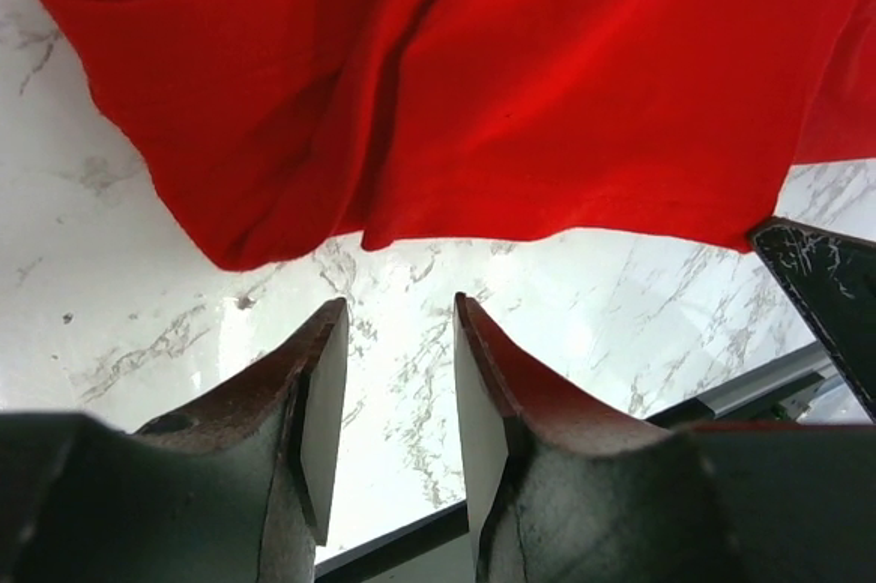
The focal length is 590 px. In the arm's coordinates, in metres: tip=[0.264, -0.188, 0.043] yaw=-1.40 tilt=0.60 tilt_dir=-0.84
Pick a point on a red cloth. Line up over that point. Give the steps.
Red cloth: at (517, 57)
Going straight down, the gripper lands at: (338, 246)
Gap right in the image ≈ 0.041 m
Gap up in the image ≈ 0.056 m
Image right, in the arm's axes = (cos(yaw), sin(yaw)) = (cos(-1.40), sin(-1.40)) = (0.170, -0.985)
Image up, in the arm's axes = (-sin(yaw), cos(yaw)) = (0.985, 0.170)
Move = gap right × image right + gap up × image up = 0.041 × (0.170, -0.985) + 0.056 × (0.985, 0.170) = (0.062, -0.031) m
Goal = tip + move = (0.264, -0.188) + (0.062, -0.031) = (0.326, -0.219) m
Distance to move = √(0.062² + (-0.031)²) = 0.069 m
Lined up to begin with (within 0.02 m)? 0.069 ≥ 0.02, so no
